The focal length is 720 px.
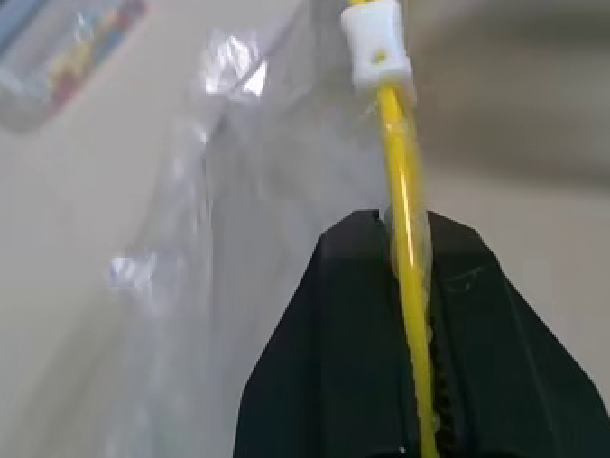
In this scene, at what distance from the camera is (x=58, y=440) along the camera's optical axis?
0.236 metres

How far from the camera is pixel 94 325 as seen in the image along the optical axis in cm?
26.1

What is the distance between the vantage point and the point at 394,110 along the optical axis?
82 mm

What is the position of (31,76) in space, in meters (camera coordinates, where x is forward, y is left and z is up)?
(0.427, 0.164, 0.092)

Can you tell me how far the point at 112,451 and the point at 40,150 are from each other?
0.796 ft

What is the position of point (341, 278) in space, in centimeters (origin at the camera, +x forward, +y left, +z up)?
(7.5, -0.4, -0.5)

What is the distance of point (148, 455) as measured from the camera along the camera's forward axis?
202 millimetres

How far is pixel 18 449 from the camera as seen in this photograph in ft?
0.811

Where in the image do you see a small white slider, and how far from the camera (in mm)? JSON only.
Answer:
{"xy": [374, 42], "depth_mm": 83}

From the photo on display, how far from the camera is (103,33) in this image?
43.4 cm

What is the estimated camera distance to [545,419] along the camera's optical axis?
0.207 ft

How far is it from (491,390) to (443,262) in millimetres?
16

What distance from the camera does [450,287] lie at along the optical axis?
73 mm

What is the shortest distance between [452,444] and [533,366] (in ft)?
0.035
